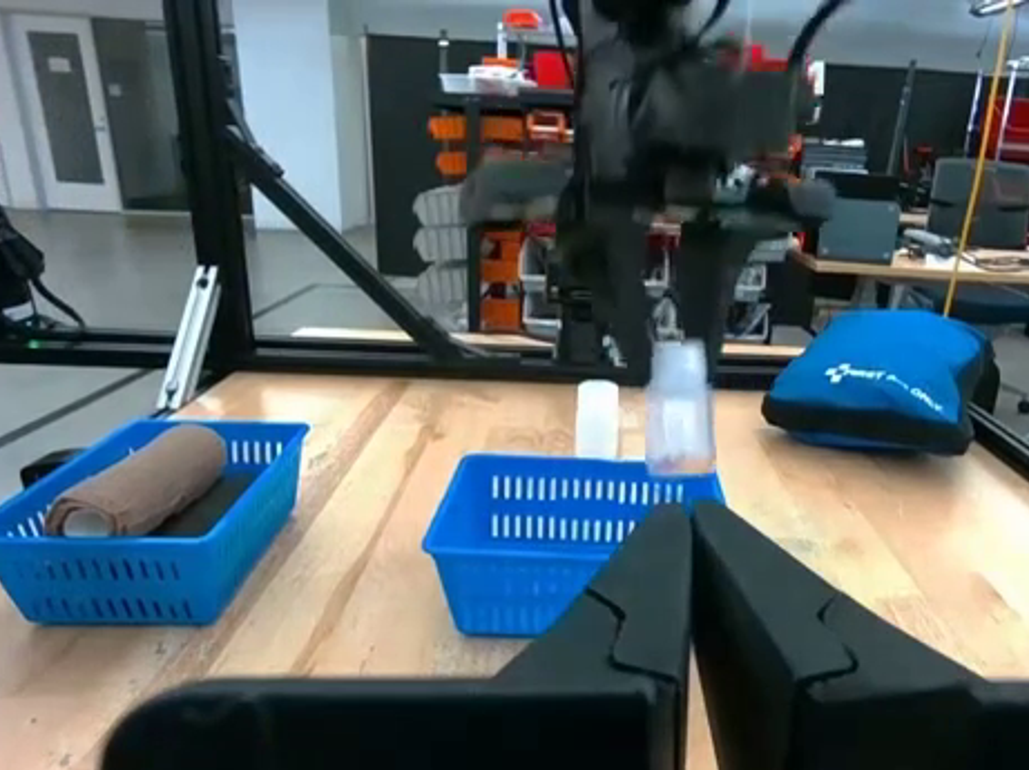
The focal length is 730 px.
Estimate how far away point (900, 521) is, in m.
0.507
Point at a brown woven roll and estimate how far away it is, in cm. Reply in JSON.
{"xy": [121, 503], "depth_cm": 34.0}
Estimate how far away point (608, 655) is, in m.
0.062
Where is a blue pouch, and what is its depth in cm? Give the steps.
Pixel: (873, 391)
Endpoints: (782, 371), (975, 385)
Apparent span = sqrt((975 - 782)^2 + (385 - 371)^2) = 194 px
Actual span: about 16.8 cm
Depth = focal length * actual span / apparent span = 730 * 16.8 / 194 = 63.2 cm
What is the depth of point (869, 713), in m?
0.048
